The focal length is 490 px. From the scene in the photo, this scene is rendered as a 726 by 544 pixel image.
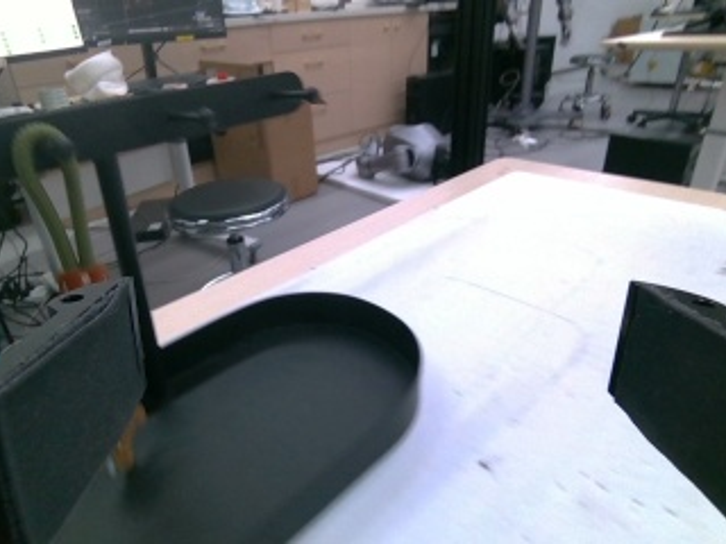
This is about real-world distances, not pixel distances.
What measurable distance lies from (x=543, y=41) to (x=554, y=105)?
51.5 centimetres

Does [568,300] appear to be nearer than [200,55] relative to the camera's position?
Yes

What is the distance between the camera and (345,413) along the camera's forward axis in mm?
313

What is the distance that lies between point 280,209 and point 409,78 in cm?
230.7

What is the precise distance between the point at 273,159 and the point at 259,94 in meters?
2.135

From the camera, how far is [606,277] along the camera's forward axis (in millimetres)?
457

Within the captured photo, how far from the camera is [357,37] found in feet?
9.737

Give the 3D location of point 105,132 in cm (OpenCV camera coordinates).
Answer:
(-12.3, -6.7, 22.6)

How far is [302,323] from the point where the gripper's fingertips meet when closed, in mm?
289

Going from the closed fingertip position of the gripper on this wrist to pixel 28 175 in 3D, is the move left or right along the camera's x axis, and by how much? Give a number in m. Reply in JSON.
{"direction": "left", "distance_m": 0.143}

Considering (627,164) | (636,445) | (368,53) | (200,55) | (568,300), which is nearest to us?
(636,445)

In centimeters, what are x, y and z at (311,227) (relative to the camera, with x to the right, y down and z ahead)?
(-23.8, -20.3, 225.2)

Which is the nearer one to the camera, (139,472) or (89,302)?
(89,302)

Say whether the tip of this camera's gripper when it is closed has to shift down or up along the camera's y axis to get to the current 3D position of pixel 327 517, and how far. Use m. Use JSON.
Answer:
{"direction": "down", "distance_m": 0.118}

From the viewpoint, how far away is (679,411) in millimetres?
82

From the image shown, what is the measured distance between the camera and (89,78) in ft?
4.892

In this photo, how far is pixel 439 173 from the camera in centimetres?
260.7

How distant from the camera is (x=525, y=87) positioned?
145.33 inches

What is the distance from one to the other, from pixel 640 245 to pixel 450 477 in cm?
35.9

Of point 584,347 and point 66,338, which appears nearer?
point 66,338

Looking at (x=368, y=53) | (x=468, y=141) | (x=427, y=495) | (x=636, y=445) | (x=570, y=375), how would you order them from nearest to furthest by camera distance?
(x=427, y=495), (x=636, y=445), (x=570, y=375), (x=468, y=141), (x=368, y=53)

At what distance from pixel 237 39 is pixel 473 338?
2.529 metres

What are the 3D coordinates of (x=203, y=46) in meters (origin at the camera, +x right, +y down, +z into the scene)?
(-0.778, -1.097, 2.331)

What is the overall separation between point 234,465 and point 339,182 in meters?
2.549

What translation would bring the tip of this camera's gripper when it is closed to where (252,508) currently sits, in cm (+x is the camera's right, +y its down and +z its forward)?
(-5.9, 11.7, 14.0)

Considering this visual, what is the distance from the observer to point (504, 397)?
1.067ft

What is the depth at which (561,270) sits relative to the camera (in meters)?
0.470
